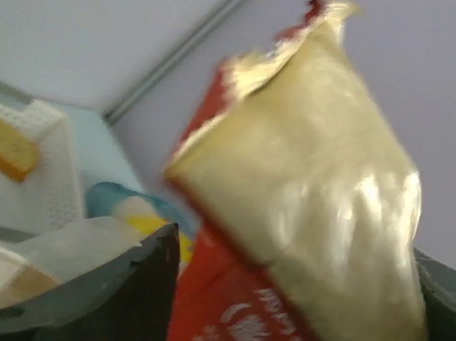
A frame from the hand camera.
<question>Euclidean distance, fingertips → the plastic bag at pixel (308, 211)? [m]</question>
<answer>0.072</answer>
